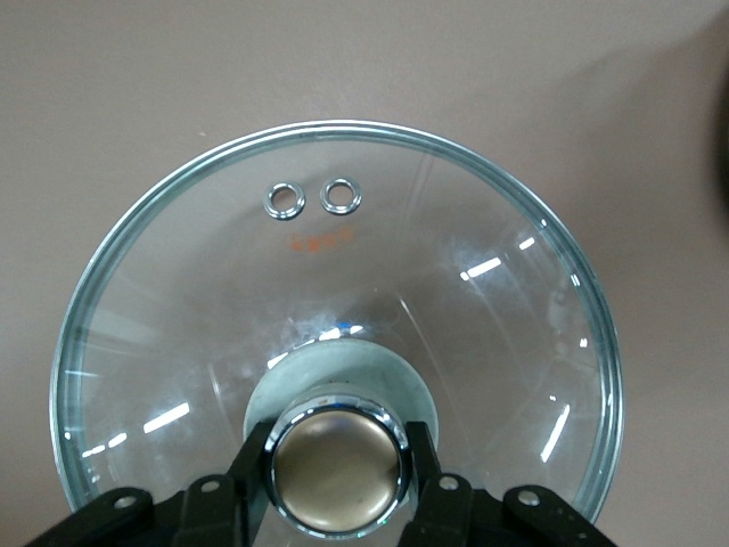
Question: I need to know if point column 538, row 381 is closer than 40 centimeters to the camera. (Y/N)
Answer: Y

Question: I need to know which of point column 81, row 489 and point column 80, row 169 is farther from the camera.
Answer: point column 80, row 169

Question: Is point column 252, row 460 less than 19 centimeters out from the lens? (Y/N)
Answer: Y

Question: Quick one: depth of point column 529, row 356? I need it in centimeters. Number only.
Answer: 26.1

